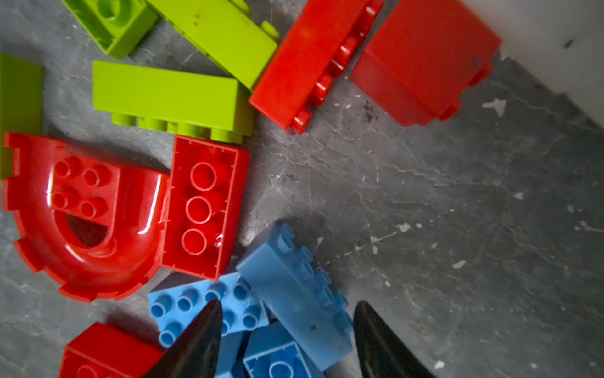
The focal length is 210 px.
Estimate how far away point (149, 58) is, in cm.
11.7
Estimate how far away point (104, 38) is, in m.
0.108
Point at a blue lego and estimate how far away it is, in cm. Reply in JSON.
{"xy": [179, 298], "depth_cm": 11.1}
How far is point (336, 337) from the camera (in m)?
0.099
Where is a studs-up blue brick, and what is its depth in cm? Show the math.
Pixel: (294, 292)
Edge pixels: (276, 316), (326, 275)
Size in the image = sqrt((326 - 276)^2 + (316 - 275)^2) = 65 px
Real size: about 3.3 cm
Distance from the camera = focal length * real size / size in the image = 210 * 3.3 / 65 = 10.7 cm
